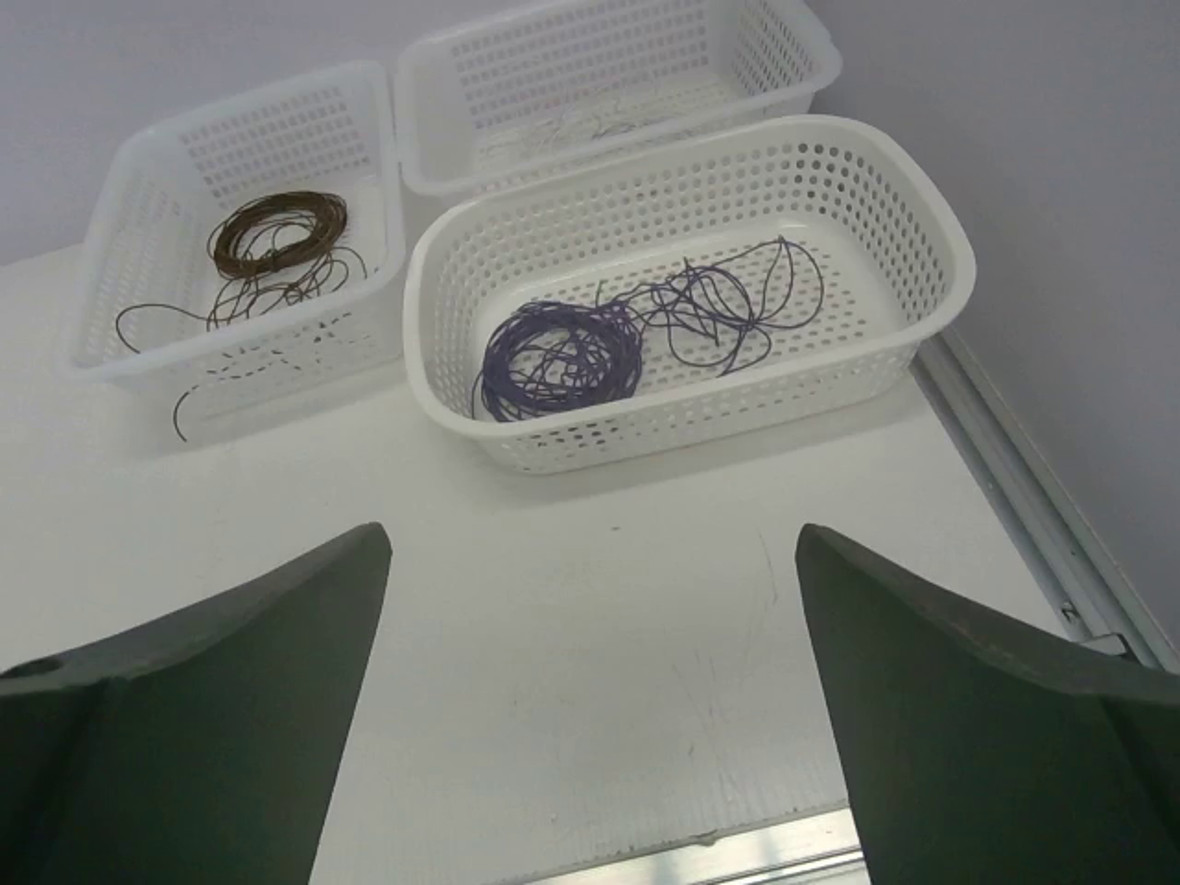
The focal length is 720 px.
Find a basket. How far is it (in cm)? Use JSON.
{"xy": [825, 183], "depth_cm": 55.6}
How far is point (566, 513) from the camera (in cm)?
47.9
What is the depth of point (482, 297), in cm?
58.6
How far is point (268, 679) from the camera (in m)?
0.093
